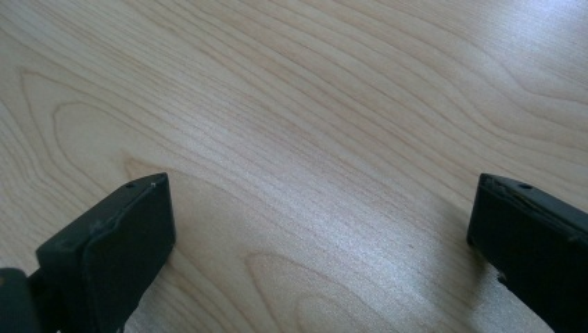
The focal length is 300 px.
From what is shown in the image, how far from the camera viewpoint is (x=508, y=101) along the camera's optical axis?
0.12m

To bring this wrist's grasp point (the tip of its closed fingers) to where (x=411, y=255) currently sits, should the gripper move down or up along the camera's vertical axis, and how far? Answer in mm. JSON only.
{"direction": "down", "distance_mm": 22}

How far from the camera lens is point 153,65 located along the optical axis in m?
0.13

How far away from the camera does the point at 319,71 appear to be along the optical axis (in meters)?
0.13

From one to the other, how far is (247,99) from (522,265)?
0.332 feet

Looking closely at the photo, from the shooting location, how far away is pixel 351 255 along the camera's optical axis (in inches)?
3.70

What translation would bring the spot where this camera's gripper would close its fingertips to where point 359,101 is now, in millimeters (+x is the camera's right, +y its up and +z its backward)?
(18, 32, -8)

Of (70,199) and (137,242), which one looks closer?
(137,242)

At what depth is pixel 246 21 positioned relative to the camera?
14.1 centimetres

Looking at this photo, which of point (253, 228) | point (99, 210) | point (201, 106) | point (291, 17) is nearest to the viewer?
point (99, 210)

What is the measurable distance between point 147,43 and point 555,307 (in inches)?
6.44

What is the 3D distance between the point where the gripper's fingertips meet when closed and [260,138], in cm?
2.7

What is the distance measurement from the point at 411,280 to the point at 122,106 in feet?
0.40

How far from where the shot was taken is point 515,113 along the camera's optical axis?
11.8 centimetres

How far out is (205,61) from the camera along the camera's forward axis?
0.427ft

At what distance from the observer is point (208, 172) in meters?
0.11

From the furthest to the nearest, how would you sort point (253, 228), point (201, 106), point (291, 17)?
point (291, 17) → point (201, 106) → point (253, 228)

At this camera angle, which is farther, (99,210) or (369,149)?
(369,149)

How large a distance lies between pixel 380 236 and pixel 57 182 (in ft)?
0.37

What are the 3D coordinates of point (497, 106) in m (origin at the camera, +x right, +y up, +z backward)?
(0.081, 0.024, -0.119)

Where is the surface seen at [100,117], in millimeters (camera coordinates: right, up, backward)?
(-76, 19, -118)

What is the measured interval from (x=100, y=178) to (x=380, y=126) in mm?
104

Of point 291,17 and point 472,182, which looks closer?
point 472,182

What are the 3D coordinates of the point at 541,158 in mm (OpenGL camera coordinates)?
(90, 3, -109)

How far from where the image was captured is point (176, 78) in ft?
0.41

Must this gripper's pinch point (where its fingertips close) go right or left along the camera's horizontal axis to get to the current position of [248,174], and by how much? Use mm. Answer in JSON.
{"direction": "left", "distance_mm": 25}

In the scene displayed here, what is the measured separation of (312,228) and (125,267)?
5.4 cm
